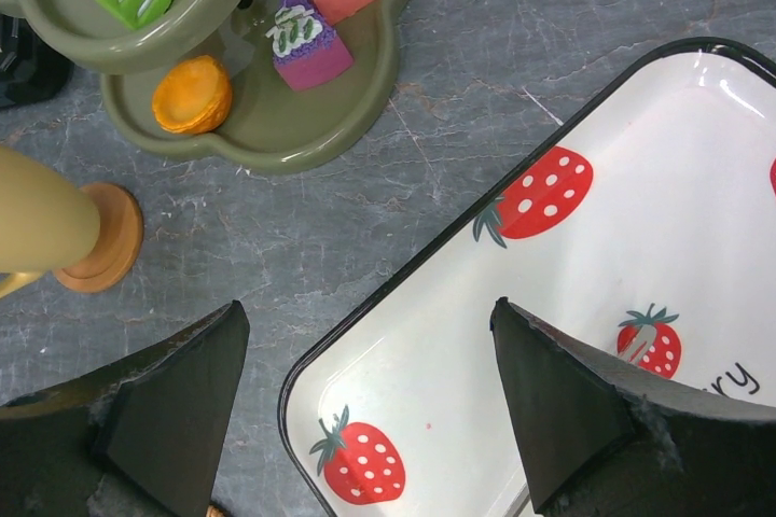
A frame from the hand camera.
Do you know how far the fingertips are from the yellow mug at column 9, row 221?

approx 9.5 inches

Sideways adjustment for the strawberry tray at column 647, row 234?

Looks like 6.2 inches right.

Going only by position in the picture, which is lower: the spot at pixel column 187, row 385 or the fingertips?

In the picture, the spot at pixel column 187, row 385 appears lower than the fingertips.

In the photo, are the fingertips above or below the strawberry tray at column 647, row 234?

In the photo, the fingertips are below the strawberry tray at column 647, row 234.

